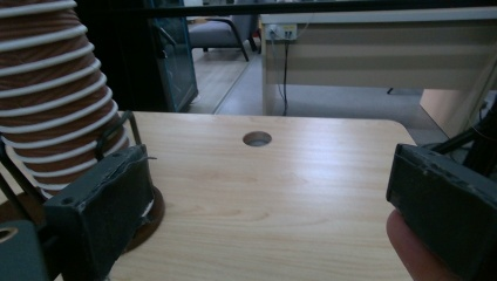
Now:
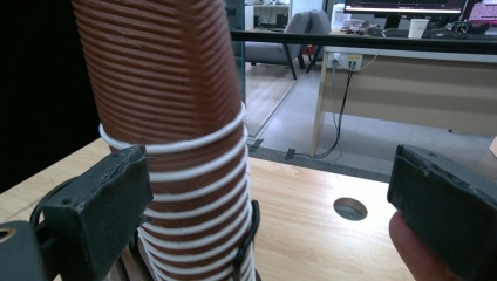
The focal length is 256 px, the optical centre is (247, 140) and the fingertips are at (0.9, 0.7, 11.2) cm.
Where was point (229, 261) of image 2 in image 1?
[89, 150]
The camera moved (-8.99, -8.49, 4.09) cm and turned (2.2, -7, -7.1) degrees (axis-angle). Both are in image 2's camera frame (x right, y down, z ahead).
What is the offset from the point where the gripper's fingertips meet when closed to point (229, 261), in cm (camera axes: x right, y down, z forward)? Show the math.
In image 1: (89, 150)
Lens distortion: small
With the camera's turn undone = (89, 150) rotated by (-2.2, 7, 7.1) degrees = (129, 142)
Shift in y = 142 - 261 = -119 px
Pixels from centre = 142 - 140 = 2 px
Depth = (focal length · move down - pixels from centre · move ahead) / shift = (256 · (-8.49) - 2 · 4.09) / (-119) = (-2173.44 - 8.18) / (-119) = -2181.62 / (-119) = 18.3 cm
Right of the camera ≈ -1.3 cm
Down from the camera ≈ 8.8 cm
Offset = (right, down, depth) - fingertips = (-1.3, 8.8, 18.3) - (0.9, 0.7, 11.2) = (-2.2, 8.1, 7.1) cm
Between the fingers? no
